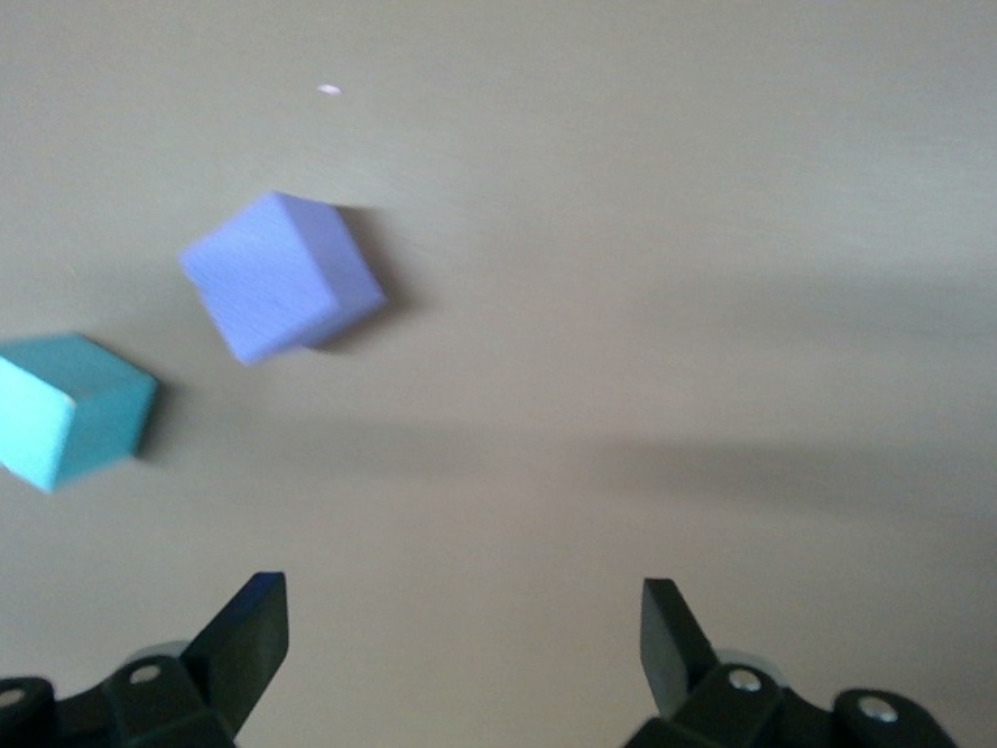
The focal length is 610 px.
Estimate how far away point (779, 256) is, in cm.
29.2
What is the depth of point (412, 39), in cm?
30.0
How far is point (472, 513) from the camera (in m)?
0.348
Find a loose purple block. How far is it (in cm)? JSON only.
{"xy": [284, 276], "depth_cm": 27.5}
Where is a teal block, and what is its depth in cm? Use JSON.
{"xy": [70, 409], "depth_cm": 31.3}
